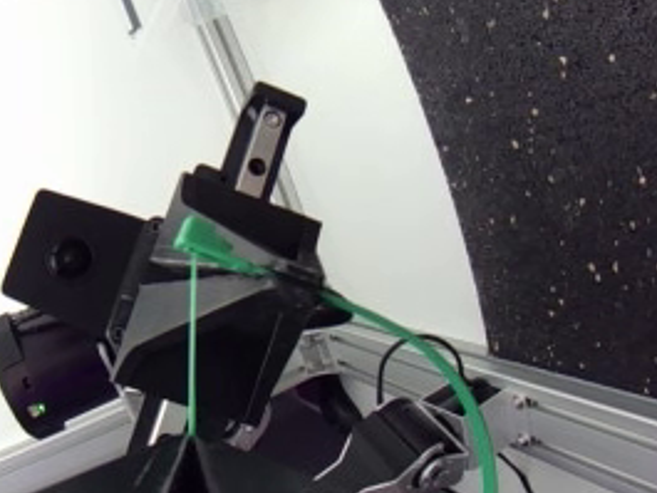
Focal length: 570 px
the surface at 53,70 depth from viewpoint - 0.693 metres
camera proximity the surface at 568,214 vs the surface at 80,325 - the surface at 80,325
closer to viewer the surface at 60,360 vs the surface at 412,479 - the surface at 60,360
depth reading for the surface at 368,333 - 0.714 metres
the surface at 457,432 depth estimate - 0.465 metres
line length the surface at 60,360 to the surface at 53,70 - 0.615 metres
